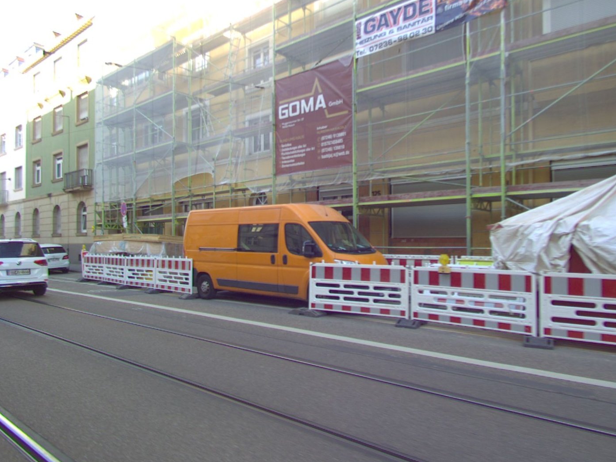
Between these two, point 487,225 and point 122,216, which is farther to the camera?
point 122,216

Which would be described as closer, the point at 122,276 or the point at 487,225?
the point at 487,225

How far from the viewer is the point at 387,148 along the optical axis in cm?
1349

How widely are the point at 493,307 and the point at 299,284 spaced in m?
4.02

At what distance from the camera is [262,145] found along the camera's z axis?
569 inches

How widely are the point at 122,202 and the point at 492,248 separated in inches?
599

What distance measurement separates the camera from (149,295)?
13222 mm

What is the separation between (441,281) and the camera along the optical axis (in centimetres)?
773

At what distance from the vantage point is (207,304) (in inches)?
435

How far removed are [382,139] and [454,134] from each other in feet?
7.33

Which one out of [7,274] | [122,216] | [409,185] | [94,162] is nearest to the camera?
[7,274]

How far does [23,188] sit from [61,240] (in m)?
8.44

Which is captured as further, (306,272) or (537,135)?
(537,135)

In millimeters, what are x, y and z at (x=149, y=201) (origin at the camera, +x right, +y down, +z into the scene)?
(-7403, -1314, 20349)

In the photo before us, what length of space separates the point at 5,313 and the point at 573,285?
10.9m

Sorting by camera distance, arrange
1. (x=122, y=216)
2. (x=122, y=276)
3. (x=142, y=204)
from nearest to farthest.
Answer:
1. (x=122, y=276)
2. (x=122, y=216)
3. (x=142, y=204)

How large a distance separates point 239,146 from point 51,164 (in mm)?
19834

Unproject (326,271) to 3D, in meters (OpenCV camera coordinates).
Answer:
(0.36, 0.80, 8.98)

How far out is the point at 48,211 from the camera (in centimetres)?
3045

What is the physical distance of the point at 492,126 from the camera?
11.3 metres

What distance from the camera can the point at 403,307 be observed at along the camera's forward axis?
10.3 meters

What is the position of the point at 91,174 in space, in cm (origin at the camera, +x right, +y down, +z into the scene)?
(-1310, -332, 2629)

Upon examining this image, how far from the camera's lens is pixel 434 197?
10.7m
